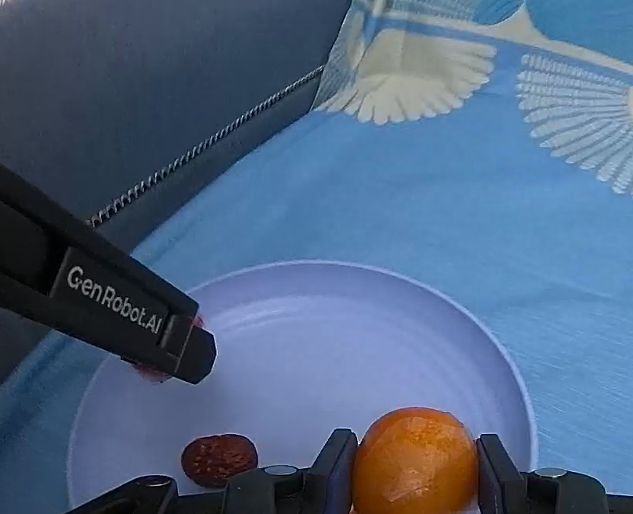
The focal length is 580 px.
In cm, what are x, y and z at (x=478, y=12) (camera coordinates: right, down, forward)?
(14.1, -23.1, 49.2)

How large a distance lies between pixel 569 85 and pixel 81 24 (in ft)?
1.312

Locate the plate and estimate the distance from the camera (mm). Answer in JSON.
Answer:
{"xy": [344, 317], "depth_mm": 296}

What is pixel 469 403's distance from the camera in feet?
0.806

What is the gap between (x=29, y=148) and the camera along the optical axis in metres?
0.288

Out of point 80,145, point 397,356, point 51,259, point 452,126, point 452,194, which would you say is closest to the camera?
point 51,259

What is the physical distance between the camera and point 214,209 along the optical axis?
1.247ft

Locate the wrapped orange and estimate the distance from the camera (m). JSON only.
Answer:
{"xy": [416, 473], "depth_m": 0.119}

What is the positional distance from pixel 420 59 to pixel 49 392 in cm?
42.7

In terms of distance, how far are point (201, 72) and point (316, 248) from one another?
0.498 feet

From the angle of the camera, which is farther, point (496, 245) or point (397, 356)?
point (496, 245)

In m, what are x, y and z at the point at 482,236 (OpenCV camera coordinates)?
(0.103, -0.014, 0.354)

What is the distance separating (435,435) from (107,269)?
80mm

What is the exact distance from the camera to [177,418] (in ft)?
0.856

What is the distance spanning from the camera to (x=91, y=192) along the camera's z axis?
13.04 inches

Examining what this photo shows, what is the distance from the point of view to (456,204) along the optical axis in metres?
0.382

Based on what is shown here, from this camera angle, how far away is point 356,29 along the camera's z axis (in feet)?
1.735

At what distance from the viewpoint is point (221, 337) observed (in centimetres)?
29.4

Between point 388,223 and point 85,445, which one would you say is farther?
point 388,223
